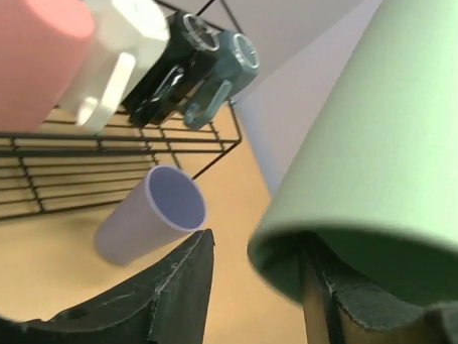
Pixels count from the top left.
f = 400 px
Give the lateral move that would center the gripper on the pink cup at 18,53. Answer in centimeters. 16.3 cm to the left
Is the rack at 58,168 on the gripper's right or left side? Left
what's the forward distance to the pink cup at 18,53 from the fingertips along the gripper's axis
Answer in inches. 6.2 in
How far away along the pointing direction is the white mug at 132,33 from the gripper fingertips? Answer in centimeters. 22.9 cm
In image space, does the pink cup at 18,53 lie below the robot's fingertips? Nope
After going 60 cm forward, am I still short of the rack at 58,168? Nope
